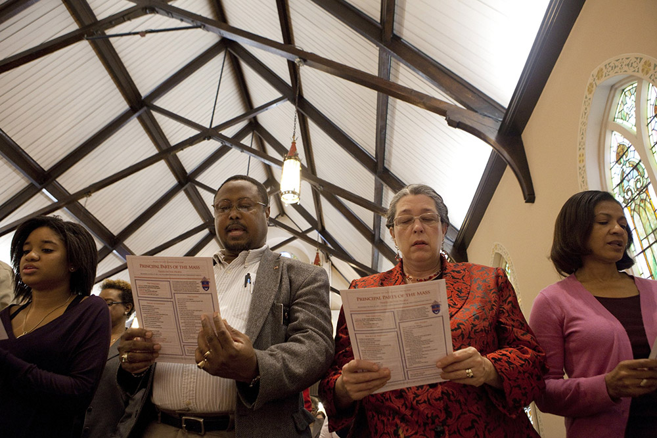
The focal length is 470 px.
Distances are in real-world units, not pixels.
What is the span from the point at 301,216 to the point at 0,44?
24.0ft

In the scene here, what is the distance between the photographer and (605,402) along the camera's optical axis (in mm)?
1305

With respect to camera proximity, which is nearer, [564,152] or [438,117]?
[564,152]

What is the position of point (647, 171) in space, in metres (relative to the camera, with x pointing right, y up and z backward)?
(1.59, 0.24, -2.34)

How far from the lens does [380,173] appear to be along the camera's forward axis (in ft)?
20.6

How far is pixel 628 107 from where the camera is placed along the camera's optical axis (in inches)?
102

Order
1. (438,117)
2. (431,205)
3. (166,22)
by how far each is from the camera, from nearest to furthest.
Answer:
(431,205)
(438,117)
(166,22)

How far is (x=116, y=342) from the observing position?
2273 mm

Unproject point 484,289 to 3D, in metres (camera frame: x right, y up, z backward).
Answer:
(0.46, -0.21, -1.39)

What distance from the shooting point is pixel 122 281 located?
2836 millimetres

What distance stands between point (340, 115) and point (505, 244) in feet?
9.76

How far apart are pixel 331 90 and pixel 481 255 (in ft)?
9.25

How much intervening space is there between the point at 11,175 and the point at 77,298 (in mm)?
6225

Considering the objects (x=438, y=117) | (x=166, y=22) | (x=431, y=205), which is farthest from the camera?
(x=166, y=22)

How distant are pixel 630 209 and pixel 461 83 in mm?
1943

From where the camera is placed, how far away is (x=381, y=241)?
8.05 metres

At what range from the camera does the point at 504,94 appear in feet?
12.6

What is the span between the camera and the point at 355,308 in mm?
1138

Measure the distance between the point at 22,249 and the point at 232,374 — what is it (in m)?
0.99

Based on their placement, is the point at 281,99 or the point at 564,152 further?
the point at 281,99

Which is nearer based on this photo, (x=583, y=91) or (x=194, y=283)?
(x=194, y=283)

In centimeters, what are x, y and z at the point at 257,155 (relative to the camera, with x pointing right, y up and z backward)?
(-112, 101, -738)

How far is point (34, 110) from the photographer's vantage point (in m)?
6.21
